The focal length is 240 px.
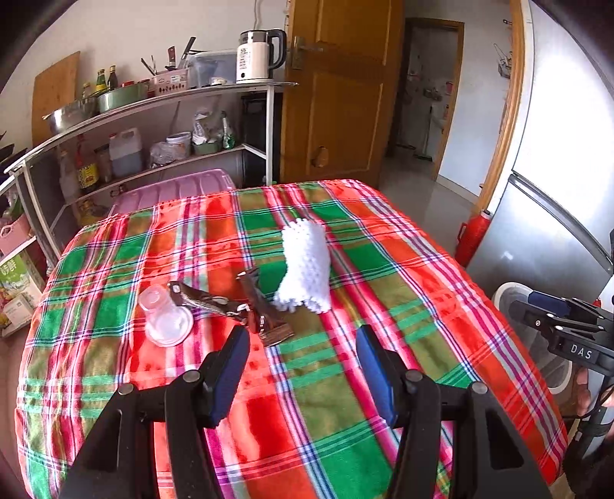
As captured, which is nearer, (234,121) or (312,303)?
(312,303)

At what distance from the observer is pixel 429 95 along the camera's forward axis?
2.386 metres

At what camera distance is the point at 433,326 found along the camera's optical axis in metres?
0.202

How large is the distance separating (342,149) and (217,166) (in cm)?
70.8

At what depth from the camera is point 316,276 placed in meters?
0.204

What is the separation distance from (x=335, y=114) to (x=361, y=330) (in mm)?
1268

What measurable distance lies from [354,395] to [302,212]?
0.847ft

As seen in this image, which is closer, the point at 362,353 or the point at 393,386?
the point at 393,386

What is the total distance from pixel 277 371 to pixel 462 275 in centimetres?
25.8

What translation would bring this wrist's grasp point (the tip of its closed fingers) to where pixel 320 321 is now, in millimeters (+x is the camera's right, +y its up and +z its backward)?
(13, -12, -71)

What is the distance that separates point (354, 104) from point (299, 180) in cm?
54.9

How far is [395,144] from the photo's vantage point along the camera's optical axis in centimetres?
257.7

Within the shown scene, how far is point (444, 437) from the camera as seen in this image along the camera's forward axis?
0.122 meters

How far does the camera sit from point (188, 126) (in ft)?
3.091

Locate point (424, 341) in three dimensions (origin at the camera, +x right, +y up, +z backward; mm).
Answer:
(110, -68, -191)

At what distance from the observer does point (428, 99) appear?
97.81 inches

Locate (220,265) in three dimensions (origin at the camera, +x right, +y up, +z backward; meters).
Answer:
(-0.091, 0.003, -0.241)

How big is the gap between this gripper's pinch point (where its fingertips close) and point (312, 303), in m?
0.072

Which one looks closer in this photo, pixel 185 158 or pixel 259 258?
pixel 259 258

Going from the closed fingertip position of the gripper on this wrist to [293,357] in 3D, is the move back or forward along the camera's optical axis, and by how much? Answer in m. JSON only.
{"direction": "forward", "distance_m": 0.045}

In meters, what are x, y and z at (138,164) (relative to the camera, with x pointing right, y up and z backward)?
(-0.762, 0.477, -0.803)

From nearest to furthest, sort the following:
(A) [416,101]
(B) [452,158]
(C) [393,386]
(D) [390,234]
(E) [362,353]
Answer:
1. (C) [393,386]
2. (E) [362,353]
3. (D) [390,234]
4. (B) [452,158]
5. (A) [416,101]

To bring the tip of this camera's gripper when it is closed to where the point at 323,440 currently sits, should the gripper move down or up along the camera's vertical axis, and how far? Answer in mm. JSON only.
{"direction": "down", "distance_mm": 82}

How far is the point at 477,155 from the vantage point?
1.650 m

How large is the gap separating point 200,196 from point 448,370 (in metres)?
0.409

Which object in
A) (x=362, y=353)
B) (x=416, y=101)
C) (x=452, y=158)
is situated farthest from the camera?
(x=416, y=101)

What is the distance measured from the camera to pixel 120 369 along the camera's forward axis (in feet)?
0.456
